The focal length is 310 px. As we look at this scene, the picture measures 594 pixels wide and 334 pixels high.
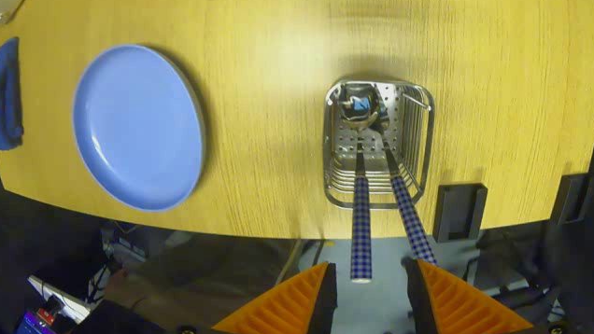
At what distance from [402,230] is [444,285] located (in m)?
0.251

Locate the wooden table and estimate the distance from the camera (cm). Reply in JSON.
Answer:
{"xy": [424, 14], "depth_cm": 24.6}

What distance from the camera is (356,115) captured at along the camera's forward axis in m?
0.273

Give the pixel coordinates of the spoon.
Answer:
[411,215]

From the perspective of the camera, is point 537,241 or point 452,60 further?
point 537,241

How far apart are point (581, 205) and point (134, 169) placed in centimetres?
59.6

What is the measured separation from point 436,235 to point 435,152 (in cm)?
11.8

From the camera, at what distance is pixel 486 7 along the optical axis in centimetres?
22.8

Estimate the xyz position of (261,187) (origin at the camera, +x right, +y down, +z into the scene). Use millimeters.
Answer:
(-41, 27, 348)

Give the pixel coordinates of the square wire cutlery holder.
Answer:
(373,146)

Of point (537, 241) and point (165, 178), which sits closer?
point (165, 178)

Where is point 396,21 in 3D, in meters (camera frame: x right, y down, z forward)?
(0.089, -0.163, 0.255)

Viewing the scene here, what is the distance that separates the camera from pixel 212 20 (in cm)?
28.6

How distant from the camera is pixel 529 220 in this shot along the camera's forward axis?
0.314 metres

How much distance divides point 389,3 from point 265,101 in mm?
169

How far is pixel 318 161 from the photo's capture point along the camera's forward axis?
1.066 feet

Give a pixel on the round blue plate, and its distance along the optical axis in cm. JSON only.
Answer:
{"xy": [138, 126], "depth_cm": 33.9}

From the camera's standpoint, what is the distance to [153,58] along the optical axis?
0.295 metres

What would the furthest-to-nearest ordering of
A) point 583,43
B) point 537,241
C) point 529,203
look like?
point 537,241, point 529,203, point 583,43

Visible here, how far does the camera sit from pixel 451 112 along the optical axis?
28.1 cm

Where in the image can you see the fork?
(360, 224)

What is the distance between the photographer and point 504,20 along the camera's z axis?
0.229 metres
